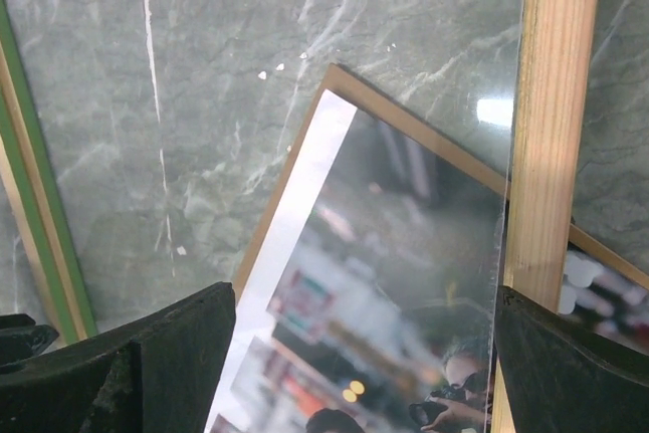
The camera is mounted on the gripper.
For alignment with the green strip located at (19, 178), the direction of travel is left.
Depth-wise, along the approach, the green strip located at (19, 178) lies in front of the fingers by 12.4 centimetres.
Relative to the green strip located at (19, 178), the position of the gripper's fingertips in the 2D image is lower.
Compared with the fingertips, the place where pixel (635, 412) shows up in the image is lower.
